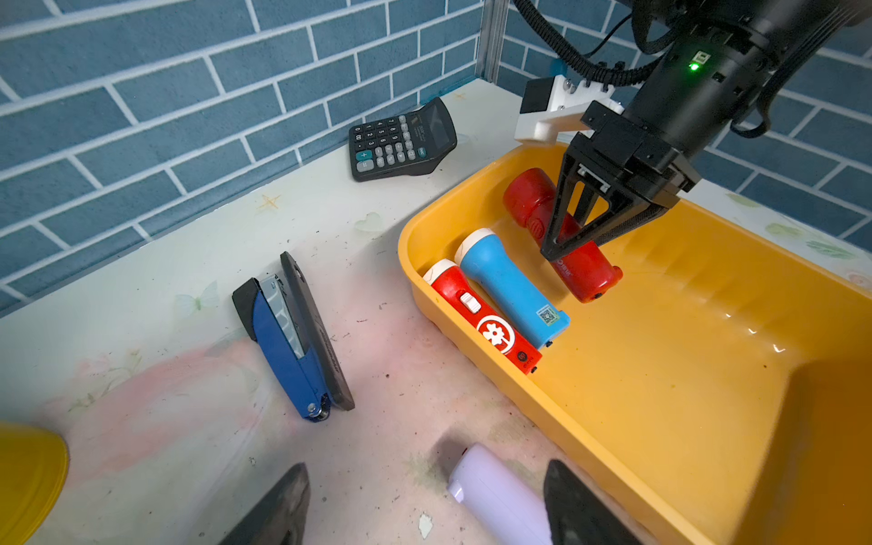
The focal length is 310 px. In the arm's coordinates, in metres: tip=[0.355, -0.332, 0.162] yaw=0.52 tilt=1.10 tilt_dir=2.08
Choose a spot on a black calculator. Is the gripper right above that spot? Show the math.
Black calculator: pixel (401, 141)
Where the gripper would land: (420, 502)
Gap right in the image ≈ -0.031 m
Gap up in the image ≈ 0.383 m
Image right, in the arm's axes = (cos(yaw), sin(yaw)) = (cos(0.52), sin(0.52)) = (0.868, 0.497)
Image up, in the arm's axes = (-sin(yaw), cos(yaw)) = (-0.497, 0.868)
Move = gap right × image right + gap up × image up = -0.031 × (0.868, 0.497) + 0.383 × (-0.497, 0.868) = (-0.217, 0.317) m
New position = tip + move = (0.355, -0.332) + (-0.217, 0.317) = (0.138, -0.015) m
Length of the move = √((-0.217)² + 0.317²) = 0.384 m
Lined up (within 0.02 m)? 0.384 ≥ 0.02, so no
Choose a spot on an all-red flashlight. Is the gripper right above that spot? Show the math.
All-red flashlight: pixel (585, 274)
Where the gripper would land: (420, 502)
Gap right in the image ≈ 0.138 m
Gap up in the image ≈ 0.149 m
Image right, in the arm's axes = (cos(yaw), sin(yaw)) = (cos(0.52), sin(0.52)) = (0.868, 0.497)
Image up, in the arm's axes = (-sin(yaw), cos(yaw)) = (-0.497, 0.868)
Move = gap right × image right + gap up × image up = 0.138 × (0.868, 0.497) + 0.149 × (-0.497, 0.868) = (0.046, 0.198) m
New position = tip + move = (0.355, -0.332) + (0.046, 0.198) = (0.401, -0.134) m
Length of the move = √(0.046² + 0.198²) = 0.203 m
Lined up (within 0.02 m)? 0.203 ≥ 0.02, so no
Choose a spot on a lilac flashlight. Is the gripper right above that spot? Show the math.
Lilac flashlight: pixel (495, 495)
Where the gripper would land: (420, 502)
Gap right in the image ≈ 0.047 m
Gap up in the image ≈ 0.001 m
Image right, in the arm's axes = (cos(yaw), sin(yaw)) = (cos(0.52), sin(0.52)) = (0.868, 0.497)
Image up, in the arm's axes = (-sin(yaw), cos(yaw)) = (-0.497, 0.868)
Move = gap right × image right + gap up × image up = 0.047 × (0.868, 0.497) + 0.001 × (-0.497, 0.868) = (0.040, 0.024) m
New position = tip + move = (0.355, -0.332) + (0.040, 0.024) = (0.395, -0.308) m
Length of the move = √(0.040² + 0.024²) = 0.047 m
Lined up (within 0.02 m)? 0.047 ≥ 0.02, so no
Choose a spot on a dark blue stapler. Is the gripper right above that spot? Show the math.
Dark blue stapler: pixel (292, 339)
Where the gripper would land: (420, 502)
Gap right in the image ≈ -0.107 m
Gap up in the image ≈ 0.104 m
Image right, in the arm's axes = (cos(yaw), sin(yaw)) = (cos(0.52), sin(0.52)) = (0.868, 0.497)
Image up, in the arm's axes = (-sin(yaw), cos(yaw)) = (-0.497, 0.868)
Move = gap right × image right + gap up × image up = -0.107 × (0.868, 0.497) + 0.104 × (-0.497, 0.868) = (-0.145, 0.037) m
New position = tip + move = (0.355, -0.332) + (-0.145, 0.037) = (0.210, -0.295) m
Length of the move = √((-0.145)² + 0.037²) = 0.150 m
Lined up (within 0.02 m)? 0.150 ≥ 0.02, so no
